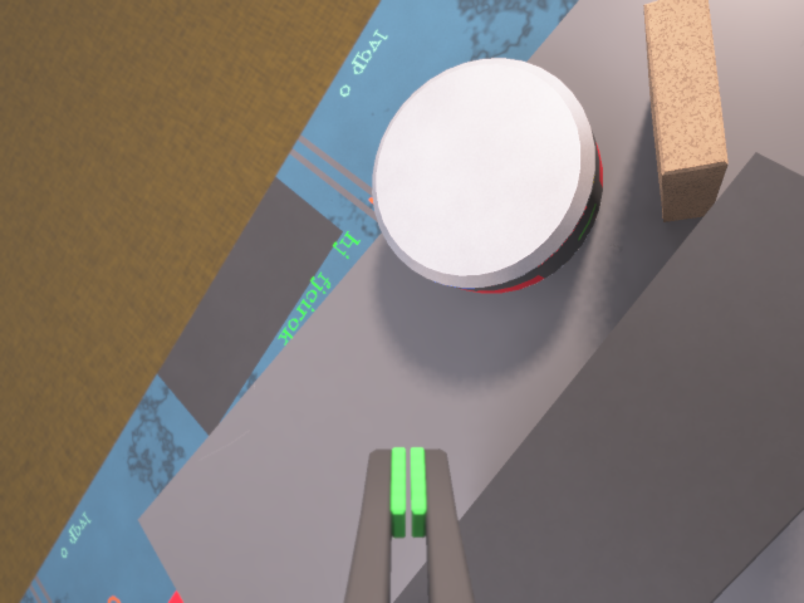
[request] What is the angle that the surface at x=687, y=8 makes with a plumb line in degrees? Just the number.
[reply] 90
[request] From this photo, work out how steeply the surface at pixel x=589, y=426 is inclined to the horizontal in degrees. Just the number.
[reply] 0
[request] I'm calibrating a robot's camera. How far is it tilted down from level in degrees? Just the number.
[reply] 64
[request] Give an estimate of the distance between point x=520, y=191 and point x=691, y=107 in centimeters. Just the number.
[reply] 6
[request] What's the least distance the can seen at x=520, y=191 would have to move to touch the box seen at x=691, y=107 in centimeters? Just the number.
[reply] 2
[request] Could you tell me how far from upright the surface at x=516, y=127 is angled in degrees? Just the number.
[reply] 90
